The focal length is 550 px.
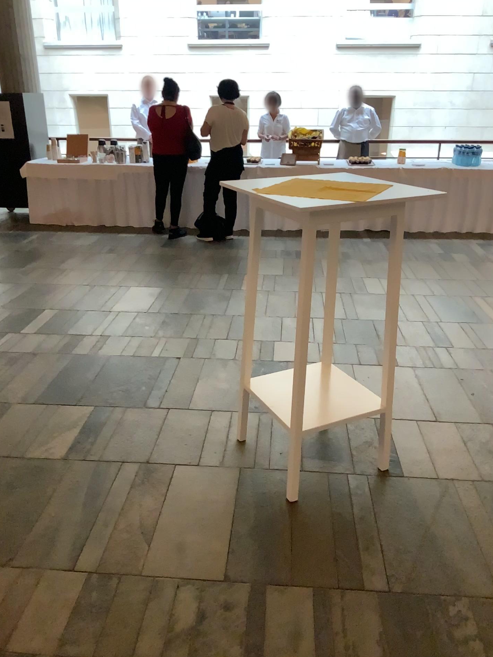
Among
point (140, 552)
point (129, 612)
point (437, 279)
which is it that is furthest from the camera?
point (437, 279)

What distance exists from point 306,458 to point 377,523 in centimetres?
46

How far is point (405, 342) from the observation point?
3602 mm

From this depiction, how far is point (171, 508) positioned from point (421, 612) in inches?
38.0

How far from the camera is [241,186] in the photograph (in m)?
2.11

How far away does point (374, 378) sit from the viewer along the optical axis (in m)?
3.33

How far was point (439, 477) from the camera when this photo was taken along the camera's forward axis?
2.34m

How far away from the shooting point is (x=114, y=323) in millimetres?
3907

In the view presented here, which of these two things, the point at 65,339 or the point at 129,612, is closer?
the point at 129,612

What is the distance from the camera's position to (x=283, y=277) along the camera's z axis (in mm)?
4775

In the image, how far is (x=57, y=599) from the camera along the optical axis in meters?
1.77

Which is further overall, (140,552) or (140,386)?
(140,386)

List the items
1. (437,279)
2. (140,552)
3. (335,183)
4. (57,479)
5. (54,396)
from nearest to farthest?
1. (140,552)
2. (335,183)
3. (57,479)
4. (54,396)
5. (437,279)

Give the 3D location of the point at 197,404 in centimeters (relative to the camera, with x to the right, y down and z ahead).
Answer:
(-25, 39, 288)

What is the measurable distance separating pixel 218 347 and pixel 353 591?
1.98 m

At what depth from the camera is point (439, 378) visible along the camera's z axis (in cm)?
314

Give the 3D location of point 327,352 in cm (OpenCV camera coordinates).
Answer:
(36, 11, 245)

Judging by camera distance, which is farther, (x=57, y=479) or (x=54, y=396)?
(x=54, y=396)

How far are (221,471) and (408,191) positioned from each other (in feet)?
4.50

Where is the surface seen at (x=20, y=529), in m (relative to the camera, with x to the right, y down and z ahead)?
(-0.84, 0.75, 2.06)

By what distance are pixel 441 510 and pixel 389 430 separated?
51cm

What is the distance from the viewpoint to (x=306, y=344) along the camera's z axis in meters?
2.16

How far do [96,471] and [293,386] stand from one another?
0.97m
